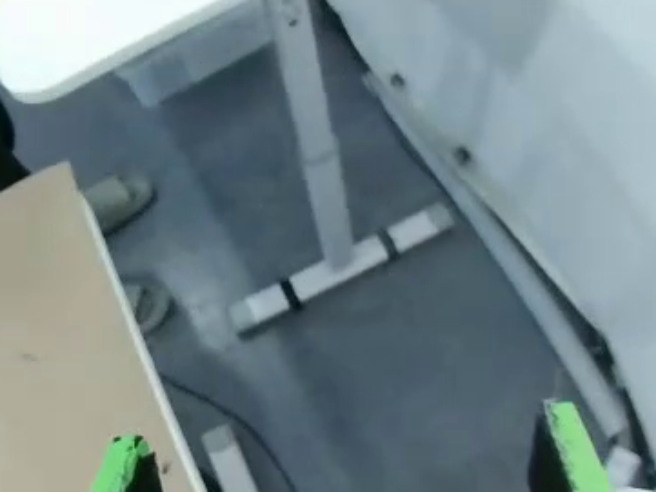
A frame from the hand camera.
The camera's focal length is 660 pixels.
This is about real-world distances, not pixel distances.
Euclidean point (x=578, y=333)–point (x=507, y=109) ... 42 centimetres.
point (x=429, y=329) camera distance ... 120 centimetres.
distance camera to point (x=358, y=77) ... 148 centimetres.
true distance point (x=253, y=445) to point (x=429, y=329) ... 38 centimetres.
sensor-to-point (x=308, y=458) distance ... 110 centimetres.
straight-line distance point (x=358, y=77) to point (x=308, y=458) ... 84 centimetres.
depth to point (x=578, y=333) ... 112 centimetres.
camera-to-point (x=507, y=109) distance ... 97 centimetres.
